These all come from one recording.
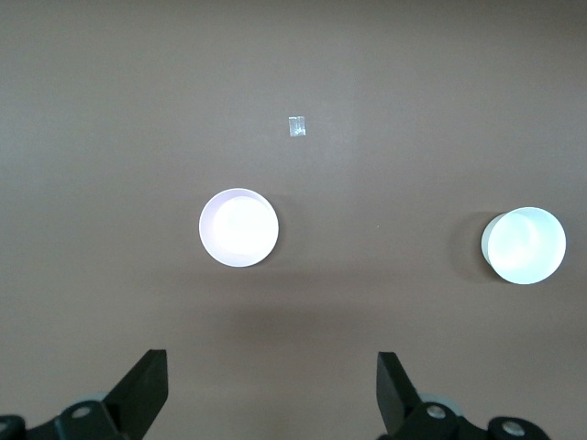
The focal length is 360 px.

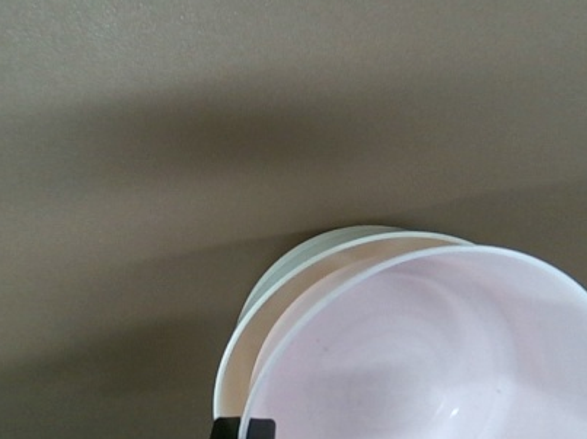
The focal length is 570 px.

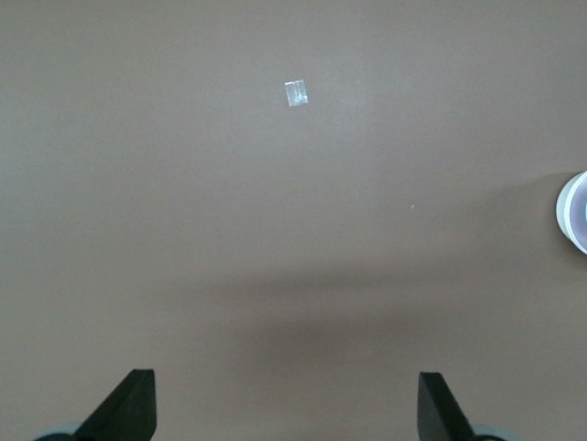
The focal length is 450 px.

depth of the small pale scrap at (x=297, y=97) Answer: 54.2 cm
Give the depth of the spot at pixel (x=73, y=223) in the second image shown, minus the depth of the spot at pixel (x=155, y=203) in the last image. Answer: -38.0 cm
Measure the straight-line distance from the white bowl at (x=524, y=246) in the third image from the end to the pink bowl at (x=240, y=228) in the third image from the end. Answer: 45.8 cm
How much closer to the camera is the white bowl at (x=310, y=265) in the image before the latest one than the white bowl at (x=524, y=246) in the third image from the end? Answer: 37.5 cm
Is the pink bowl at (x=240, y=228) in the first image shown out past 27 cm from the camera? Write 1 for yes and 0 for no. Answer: 1
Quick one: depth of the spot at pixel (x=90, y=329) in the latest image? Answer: 59.7 cm
